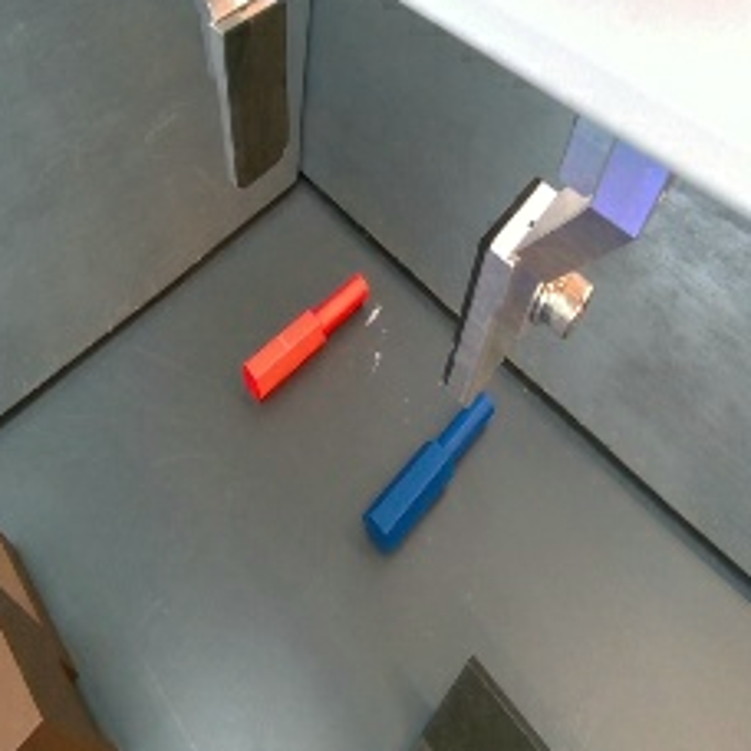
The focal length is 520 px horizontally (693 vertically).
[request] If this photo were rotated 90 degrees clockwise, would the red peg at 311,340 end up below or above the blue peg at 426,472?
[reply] above
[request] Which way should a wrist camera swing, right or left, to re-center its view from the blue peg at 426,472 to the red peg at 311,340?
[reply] left
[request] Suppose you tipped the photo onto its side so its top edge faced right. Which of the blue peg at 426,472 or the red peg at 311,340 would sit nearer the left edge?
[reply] the blue peg
